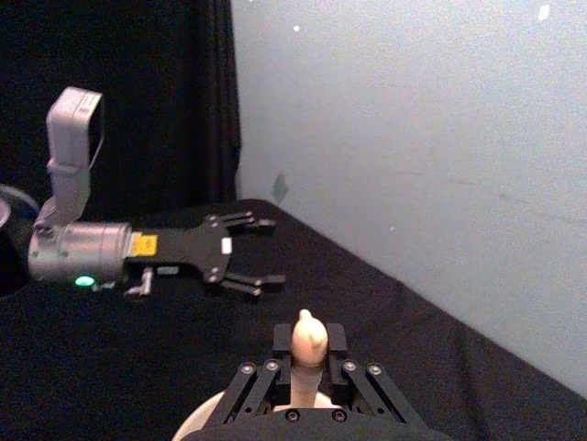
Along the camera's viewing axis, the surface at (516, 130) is 378 mm out.
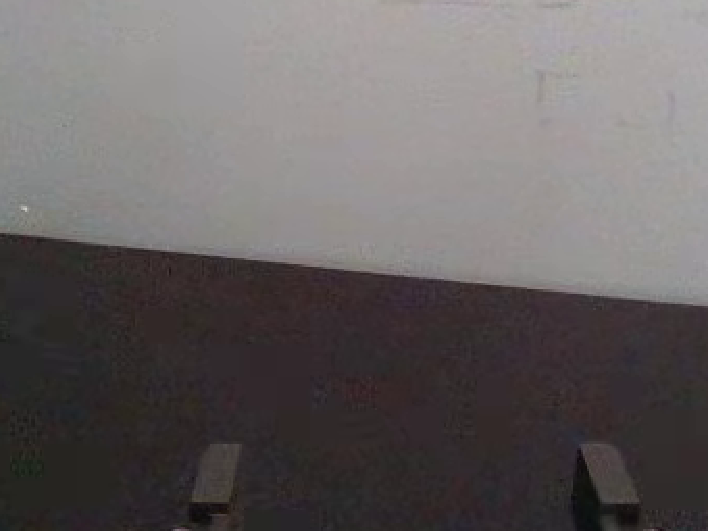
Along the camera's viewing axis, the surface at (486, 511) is 299 mm out.
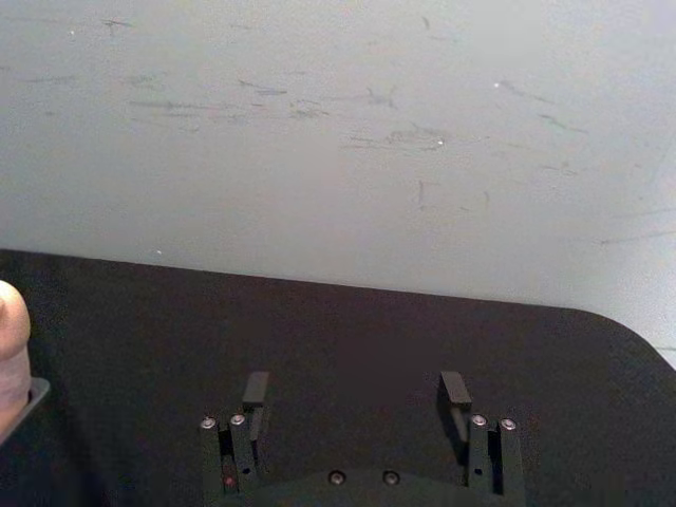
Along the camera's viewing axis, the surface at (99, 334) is 322 mm out.
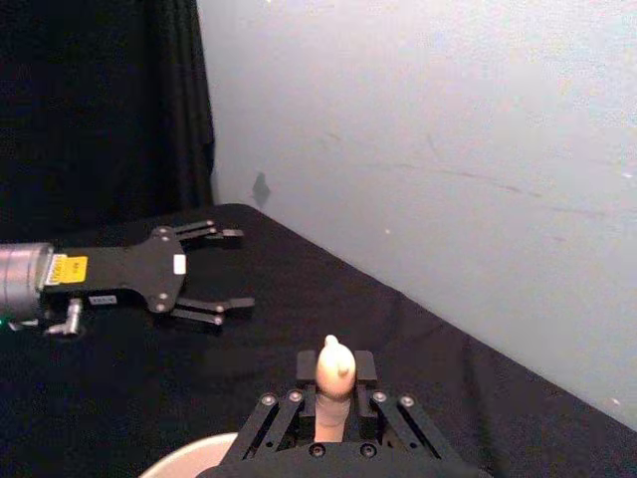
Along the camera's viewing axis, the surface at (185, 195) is 914 mm out.
